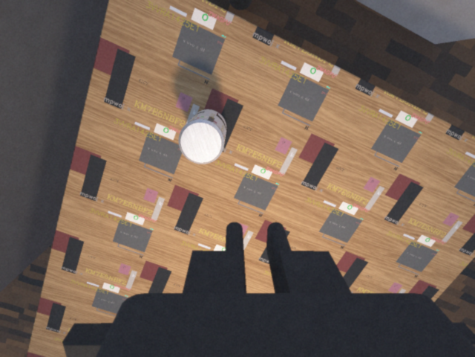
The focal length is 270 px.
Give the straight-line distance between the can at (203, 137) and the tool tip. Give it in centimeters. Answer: ~28.5 centimeters.
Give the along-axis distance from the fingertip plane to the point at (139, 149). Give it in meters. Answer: ~0.404 meters.
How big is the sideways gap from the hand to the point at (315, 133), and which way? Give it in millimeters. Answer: 145 millimeters right.
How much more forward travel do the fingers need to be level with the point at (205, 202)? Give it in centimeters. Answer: ~40.4 centimeters.
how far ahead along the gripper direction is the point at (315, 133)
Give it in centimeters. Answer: ~40.1 centimeters.
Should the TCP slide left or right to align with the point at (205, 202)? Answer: Left.
